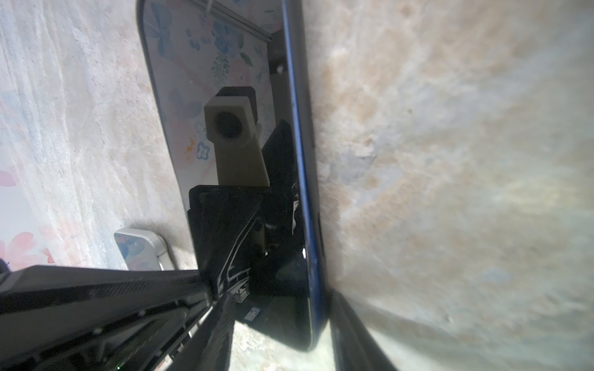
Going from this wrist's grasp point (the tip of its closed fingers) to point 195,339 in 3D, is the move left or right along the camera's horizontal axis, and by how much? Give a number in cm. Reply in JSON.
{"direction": "left", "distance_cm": 2.6}

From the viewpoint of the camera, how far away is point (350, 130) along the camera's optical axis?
7.0cm

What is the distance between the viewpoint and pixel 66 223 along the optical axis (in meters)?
0.30

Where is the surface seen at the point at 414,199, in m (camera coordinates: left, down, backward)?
(-0.043, 0.004, -0.067)

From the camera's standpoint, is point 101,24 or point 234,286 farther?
point 101,24

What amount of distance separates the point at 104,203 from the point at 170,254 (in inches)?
3.83

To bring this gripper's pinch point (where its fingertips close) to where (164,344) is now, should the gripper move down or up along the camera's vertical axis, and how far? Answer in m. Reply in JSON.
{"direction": "down", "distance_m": 0.020}

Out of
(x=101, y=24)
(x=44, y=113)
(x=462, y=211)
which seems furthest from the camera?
(x=44, y=113)

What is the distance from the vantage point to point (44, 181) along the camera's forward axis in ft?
0.93

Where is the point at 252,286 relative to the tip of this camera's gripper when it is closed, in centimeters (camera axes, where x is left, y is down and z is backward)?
(1.3, -0.5, -0.7)

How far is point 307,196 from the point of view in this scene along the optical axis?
0.260ft

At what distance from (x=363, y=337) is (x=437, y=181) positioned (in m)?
0.05

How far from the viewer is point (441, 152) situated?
60 millimetres

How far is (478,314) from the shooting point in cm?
6.8

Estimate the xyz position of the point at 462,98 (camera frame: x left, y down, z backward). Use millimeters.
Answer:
(-48, -22, -54)

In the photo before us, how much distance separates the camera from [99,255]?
26.0cm

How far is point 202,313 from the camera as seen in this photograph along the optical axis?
0.11 meters

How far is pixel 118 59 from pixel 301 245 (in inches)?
5.62

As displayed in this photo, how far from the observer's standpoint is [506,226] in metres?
0.06

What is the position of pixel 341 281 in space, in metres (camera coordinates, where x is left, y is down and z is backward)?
(-0.026, 0.039, -0.091)

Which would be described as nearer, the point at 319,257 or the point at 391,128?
the point at 391,128

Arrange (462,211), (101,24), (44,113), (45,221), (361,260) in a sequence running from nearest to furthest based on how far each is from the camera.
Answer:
(462,211)
(361,260)
(101,24)
(44,113)
(45,221)

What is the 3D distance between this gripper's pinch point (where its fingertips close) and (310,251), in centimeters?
3.1

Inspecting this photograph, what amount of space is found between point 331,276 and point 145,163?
5.29 inches

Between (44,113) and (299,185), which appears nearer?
(299,185)

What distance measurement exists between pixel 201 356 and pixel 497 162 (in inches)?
3.79

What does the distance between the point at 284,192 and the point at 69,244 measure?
1.373 ft
